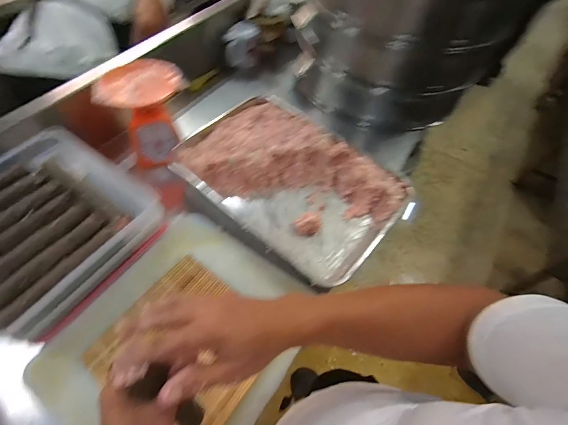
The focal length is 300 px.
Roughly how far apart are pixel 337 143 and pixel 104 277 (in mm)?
557

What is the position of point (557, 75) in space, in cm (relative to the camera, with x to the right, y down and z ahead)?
(183.3, -91.9, 207.6)

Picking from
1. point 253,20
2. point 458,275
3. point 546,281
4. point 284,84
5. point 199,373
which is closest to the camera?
point 199,373

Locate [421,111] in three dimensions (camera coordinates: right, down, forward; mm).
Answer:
(464, -340, 1031)

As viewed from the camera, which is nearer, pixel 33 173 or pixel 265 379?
pixel 265 379

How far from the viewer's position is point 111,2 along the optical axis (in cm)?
90.7

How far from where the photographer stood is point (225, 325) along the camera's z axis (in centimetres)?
29.1

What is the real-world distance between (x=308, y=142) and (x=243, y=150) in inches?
6.12

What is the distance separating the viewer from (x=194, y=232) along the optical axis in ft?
1.99

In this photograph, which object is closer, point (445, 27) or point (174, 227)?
point (174, 227)

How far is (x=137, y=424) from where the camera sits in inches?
10.77

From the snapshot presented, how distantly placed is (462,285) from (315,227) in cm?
130.2

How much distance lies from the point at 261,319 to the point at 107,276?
0.37 m

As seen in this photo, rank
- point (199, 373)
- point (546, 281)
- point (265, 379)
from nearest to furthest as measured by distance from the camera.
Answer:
point (199, 373)
point (265, 379)
point (546, 281)

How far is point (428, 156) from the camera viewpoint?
2022mm

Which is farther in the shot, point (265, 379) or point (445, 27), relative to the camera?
point (445, 27)

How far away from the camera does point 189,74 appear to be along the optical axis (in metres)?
1.15

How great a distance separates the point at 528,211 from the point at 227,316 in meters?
2.02

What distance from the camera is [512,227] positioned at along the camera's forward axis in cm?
168.5

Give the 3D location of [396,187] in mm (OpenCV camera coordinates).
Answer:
(245, -54, 660)

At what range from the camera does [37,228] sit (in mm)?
493

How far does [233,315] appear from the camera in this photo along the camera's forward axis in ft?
0.98

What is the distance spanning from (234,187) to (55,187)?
0.34 meters
